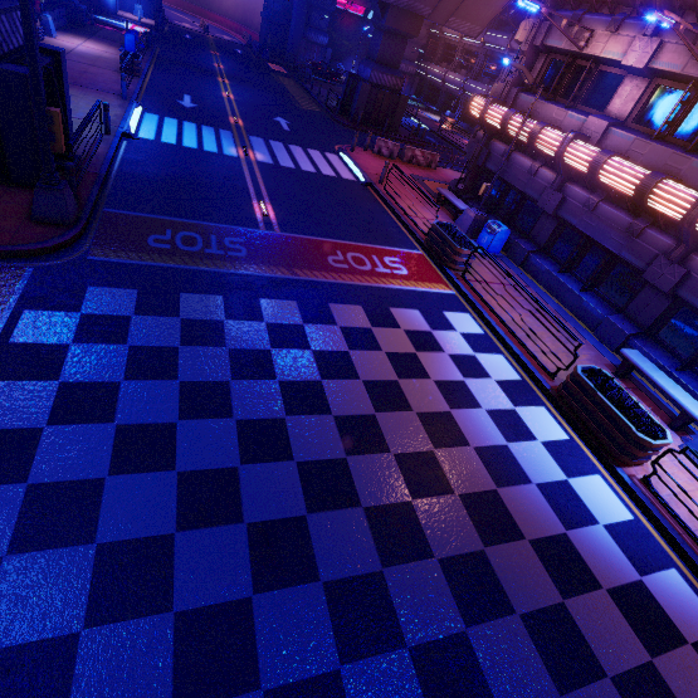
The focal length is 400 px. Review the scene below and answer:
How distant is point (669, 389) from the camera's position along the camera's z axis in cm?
1050

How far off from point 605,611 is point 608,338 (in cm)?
892

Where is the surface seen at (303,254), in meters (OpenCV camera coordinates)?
(-1.40, -2.92, 12.17)

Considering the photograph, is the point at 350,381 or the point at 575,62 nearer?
the point at 350,381

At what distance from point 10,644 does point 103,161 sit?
1320cm

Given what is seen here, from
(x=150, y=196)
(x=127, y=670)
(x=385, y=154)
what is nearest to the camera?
(x=127, y=670)

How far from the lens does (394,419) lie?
26.6 ft

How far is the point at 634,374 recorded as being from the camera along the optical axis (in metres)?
12.2

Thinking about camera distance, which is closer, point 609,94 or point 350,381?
point 350,381

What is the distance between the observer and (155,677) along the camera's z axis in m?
4.30

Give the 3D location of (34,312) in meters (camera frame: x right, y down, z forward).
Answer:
(-5.93, -0.70, 7.36)

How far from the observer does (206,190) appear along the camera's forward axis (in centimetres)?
1362

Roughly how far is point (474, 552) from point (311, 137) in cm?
2359

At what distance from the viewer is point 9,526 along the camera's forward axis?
15.9 ft

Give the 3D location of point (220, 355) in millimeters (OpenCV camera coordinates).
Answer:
(-2576, 109, 7986)

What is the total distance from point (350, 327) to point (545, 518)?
18.3 feet

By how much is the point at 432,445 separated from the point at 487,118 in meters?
15.4

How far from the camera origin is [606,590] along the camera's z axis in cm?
673

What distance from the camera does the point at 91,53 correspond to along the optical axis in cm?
2302

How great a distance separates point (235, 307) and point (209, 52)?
41632 millimetres

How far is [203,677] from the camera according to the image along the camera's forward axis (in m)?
4.42

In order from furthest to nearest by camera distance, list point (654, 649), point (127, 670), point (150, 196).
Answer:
point (150, 196)
point (654, 649)
point (127, 670)

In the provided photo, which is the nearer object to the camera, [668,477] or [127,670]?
[127,670]
